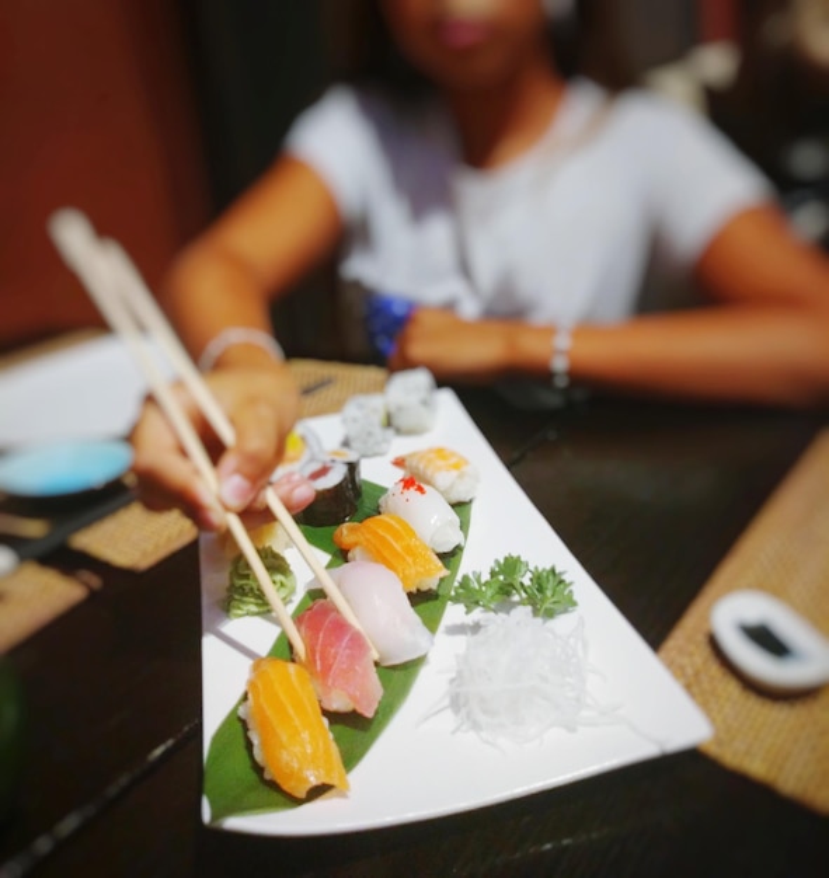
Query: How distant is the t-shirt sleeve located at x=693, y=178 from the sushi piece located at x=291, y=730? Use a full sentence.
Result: From the sushi piece located at x=291, y=730 to the t-shirt sleeve located at x=693, y=178 it is 24.7 inches.
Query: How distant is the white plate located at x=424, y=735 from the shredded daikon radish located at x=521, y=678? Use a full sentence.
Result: From the shredded daikon radish located at x=521, y=678 to the white plate located at x=424, y=735 it is 1.9 inches.
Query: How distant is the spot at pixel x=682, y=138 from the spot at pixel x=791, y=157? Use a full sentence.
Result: From the spot at pixel x=791, y=157 to the spot at pixel x=682, y=138 it is 4.1 inches.
